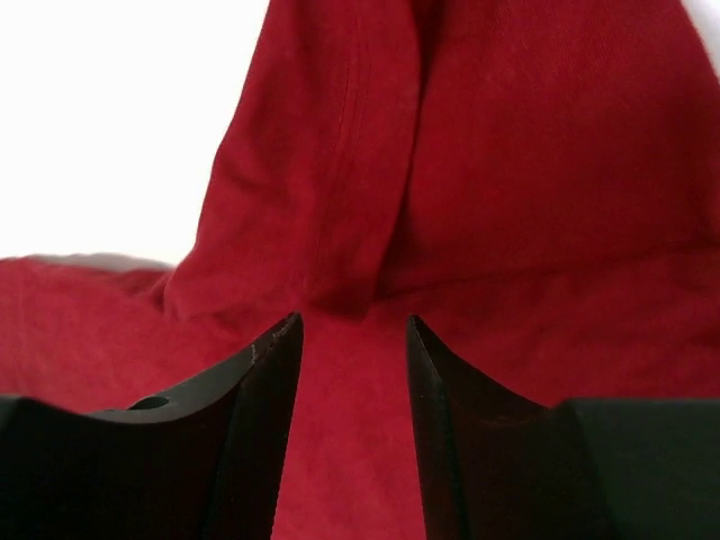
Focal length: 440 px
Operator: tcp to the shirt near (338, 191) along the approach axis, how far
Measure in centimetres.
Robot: 3.3 cm forward.
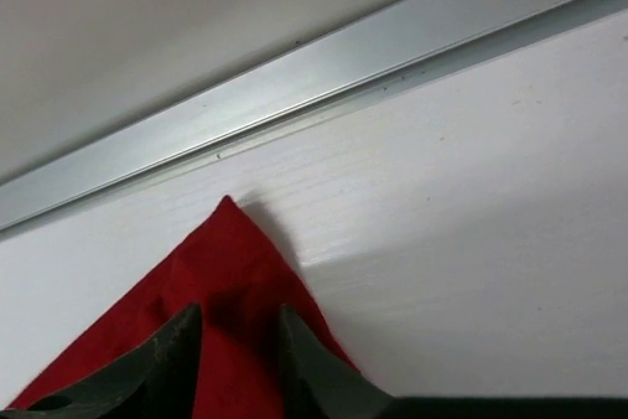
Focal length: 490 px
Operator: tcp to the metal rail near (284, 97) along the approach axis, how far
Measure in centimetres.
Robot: 5.9 cm forward.
